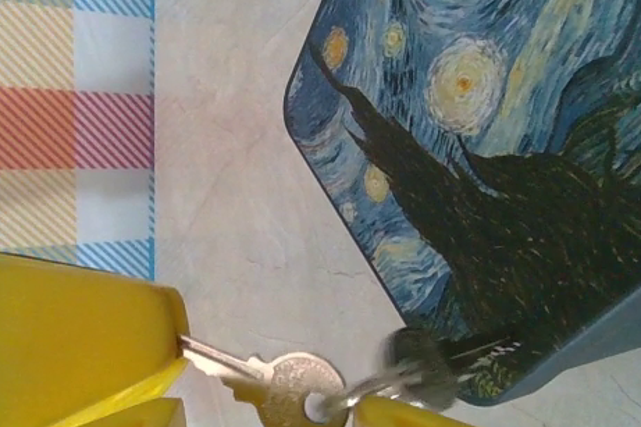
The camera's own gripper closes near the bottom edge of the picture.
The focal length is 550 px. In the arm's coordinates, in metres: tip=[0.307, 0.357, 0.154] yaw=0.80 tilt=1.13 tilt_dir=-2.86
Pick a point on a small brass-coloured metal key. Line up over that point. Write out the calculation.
Small brass-coloured metal key: pixel (287, 401)
Where the gripper would land: (283, 421)
Error right in the picture ≈ 0.001 m
Error up in the picture ≈ 0.004 m
Picture right, in the arm's axes = (cos(yaw), sin(yaw)) = (cos(0.80), sin(0.80)) = (0.697, 0.717)
Picture up, in the arm's axes = (-sin(yaw), cos(yaw)) = (-0.717, 0.697)
Move = error right * picture right + error up * picture up = 0.001 * (0.697, 0.717) + 0.004 * (-0.717, 0.697) = (-0.002, 0.004) m
Goal = tip + move = (0.307, 0.357) + (-0.002, 0.004) = (0.305, 0.361) m
Distance to move = sqrt((-0.002)^2 + 0.004^2) = 0.004 m
Lined up already (within 0.02 m)? 0.004 < 0.02, so yes
